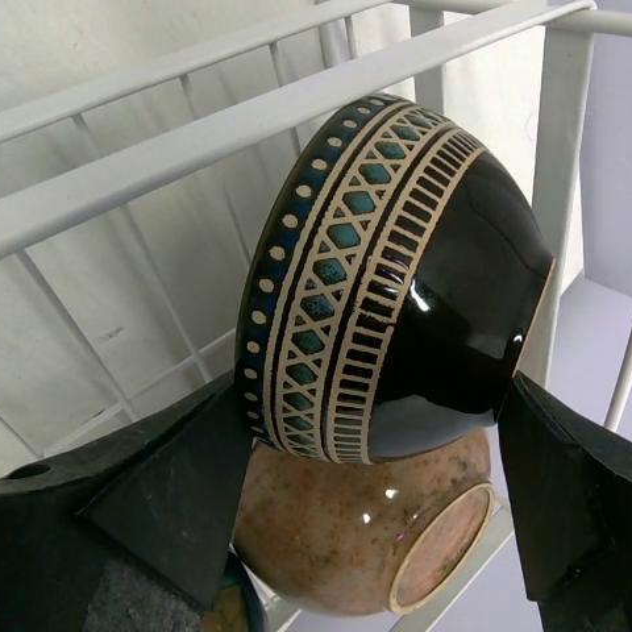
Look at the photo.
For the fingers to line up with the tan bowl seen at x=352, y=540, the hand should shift 0.9 cm to the left.
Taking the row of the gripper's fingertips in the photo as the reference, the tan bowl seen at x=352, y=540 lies below it.
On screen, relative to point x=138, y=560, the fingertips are higher.
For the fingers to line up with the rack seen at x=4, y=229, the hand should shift 4.6 cm to the left.
